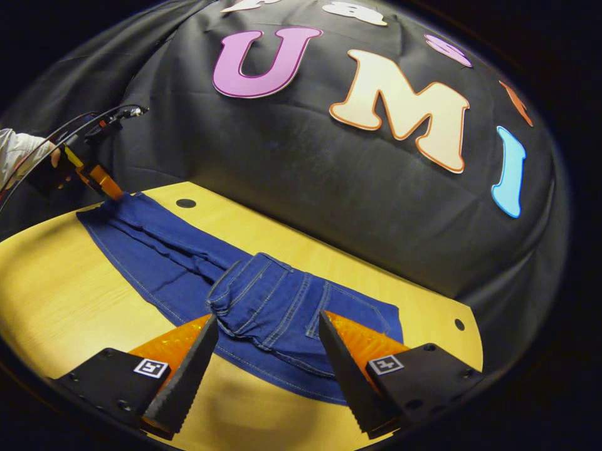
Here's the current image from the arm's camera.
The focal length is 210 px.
From the camera, how far is the black cloth wall at (307, 175) (centimetres)? Number only.
Answer: 46.8
Measured from the camera, is the surface at (316, 359) farther than the surface at (364, 298)?
Answer: No.
How far from the camera would you say the surface at (145, 315) is (centimetres)? Number only.
Answer: 17.7
Which one is less deep in the scene, the surface at (349, 317) or the surface at (228, 317)?
Answer: surface at (228, 317)
Camera distance of the surface at (311, 332) (centimetres)? Number only.
Answer: 22.3
I want to know how far the surface at (341, 181) is from the camera. Use centimetres. Number only.
Answer: 45.2
